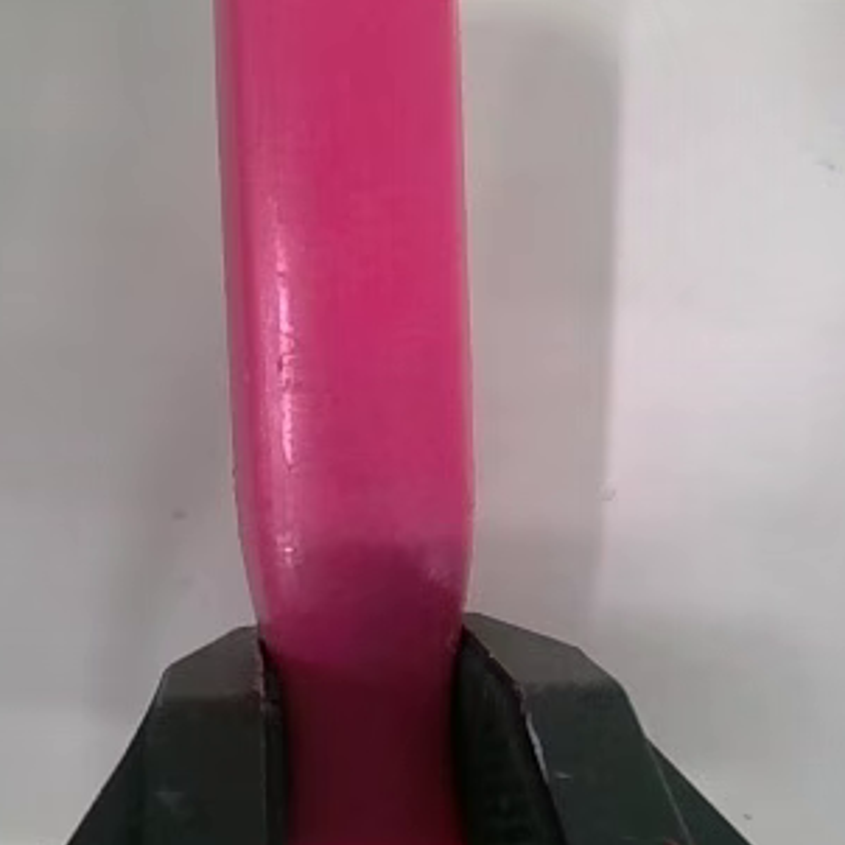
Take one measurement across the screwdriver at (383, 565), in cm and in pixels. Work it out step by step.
Actual size ≈ 1.8 cm
Endpoints: (248, 570), (469, 562)
Size in the image = √((469 − 248)² + (570 − 562)²) = 221 px
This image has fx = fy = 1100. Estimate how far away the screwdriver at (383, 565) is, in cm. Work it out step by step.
Distance = focal length × actual size / size in the image = 1100 × 1.8 / 221 = 9.0 cm
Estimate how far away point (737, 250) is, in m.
0.113
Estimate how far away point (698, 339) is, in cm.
11.3
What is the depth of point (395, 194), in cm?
8.6
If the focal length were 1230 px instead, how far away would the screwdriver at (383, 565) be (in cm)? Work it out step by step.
Distance = focal length × actual size / size in the image = 1230 × 1.8 / 221 = 10.0 cm
